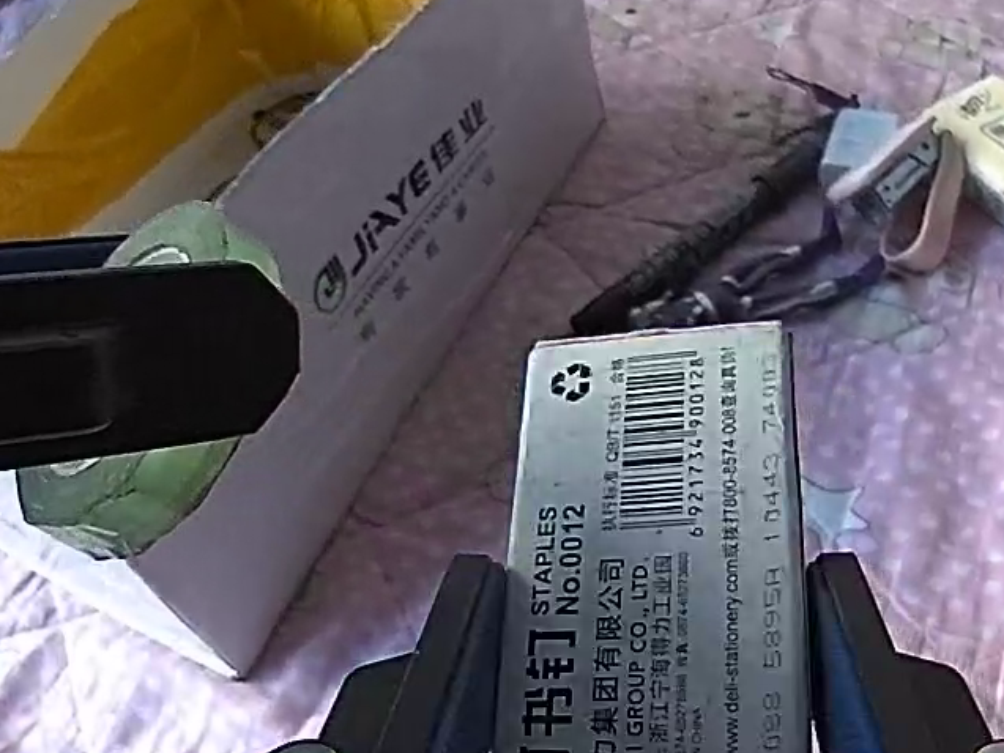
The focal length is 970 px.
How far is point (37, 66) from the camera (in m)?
0.382
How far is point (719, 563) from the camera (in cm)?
11.2
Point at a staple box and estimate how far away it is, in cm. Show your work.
Position in the image: (656, 578)
Endpoints: (508, 593), (806, 593)
Span in pixels = 806 - 508 = 298 px
Physical span ≈ 3.6 cm
Distance from the camera = focal length · physical span / span in pixels = 970 · 3.6 / 298 = 11.7 cm
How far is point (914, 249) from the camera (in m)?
0.349
